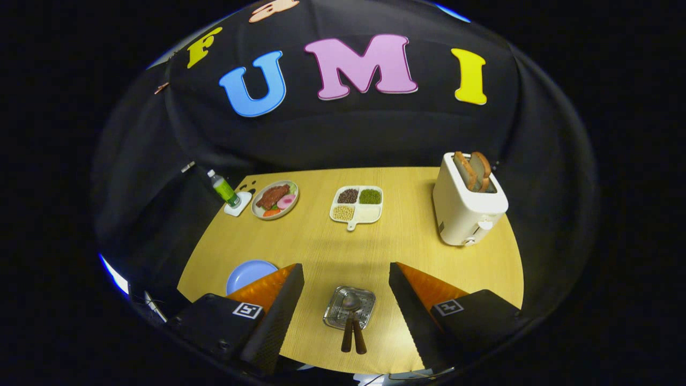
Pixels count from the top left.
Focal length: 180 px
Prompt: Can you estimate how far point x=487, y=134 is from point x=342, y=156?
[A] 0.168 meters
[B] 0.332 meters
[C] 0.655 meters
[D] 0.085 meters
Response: C

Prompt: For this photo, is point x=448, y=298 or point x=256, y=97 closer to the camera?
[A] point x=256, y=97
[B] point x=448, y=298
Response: B

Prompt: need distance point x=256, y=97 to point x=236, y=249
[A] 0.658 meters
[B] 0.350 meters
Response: A

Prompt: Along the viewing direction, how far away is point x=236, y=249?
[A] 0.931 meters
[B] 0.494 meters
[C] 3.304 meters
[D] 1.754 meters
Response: B

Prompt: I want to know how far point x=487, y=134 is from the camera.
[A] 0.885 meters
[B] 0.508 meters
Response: B

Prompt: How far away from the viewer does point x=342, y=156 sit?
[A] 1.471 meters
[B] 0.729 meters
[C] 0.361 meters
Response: B

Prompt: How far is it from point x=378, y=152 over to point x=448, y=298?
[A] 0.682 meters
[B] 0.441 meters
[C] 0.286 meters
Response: A

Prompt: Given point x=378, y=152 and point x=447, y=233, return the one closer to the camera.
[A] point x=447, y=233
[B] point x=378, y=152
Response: A

